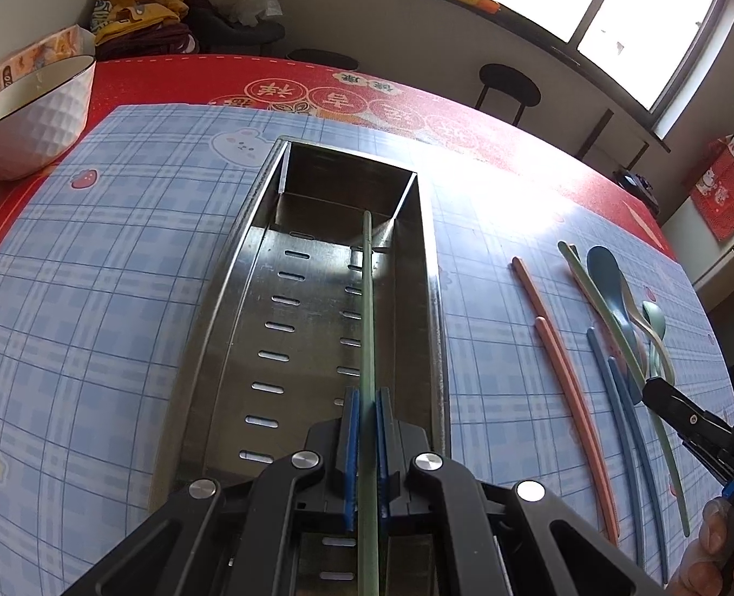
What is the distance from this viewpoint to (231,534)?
0.063 metres

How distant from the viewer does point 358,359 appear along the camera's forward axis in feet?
0.522

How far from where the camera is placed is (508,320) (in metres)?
0.207

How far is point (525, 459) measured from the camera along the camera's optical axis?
152mm

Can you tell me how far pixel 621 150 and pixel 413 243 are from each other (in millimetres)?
1721

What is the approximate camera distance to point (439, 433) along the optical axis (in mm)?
109

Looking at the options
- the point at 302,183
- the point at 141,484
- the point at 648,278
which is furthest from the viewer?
the point at 648,278

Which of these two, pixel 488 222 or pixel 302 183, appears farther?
pixel 488 222

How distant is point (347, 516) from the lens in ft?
0.213

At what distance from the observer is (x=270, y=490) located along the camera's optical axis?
0.065 meters

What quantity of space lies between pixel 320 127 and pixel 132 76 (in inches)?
11.91

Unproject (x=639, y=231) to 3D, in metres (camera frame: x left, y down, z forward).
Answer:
(-0.490, -0.126, 0.444)

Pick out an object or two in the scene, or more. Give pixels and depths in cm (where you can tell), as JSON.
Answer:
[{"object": "red tablecloth", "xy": [161, 80], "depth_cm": 28.8}, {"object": "white bowl", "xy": [32, 119]}, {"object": "green chopstick", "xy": [367, 302]}, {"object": "perforated steel tray", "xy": [435, 297], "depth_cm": 14.4}, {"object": "dark stool", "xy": [509, 80], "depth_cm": 92.2}]

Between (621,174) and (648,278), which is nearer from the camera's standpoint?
(648,278)

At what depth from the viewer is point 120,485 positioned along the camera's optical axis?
3.66 inches

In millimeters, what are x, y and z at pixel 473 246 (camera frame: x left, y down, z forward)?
(-80, -39, 240)

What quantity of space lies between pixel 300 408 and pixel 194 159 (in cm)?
19.9

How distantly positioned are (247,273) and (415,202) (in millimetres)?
103
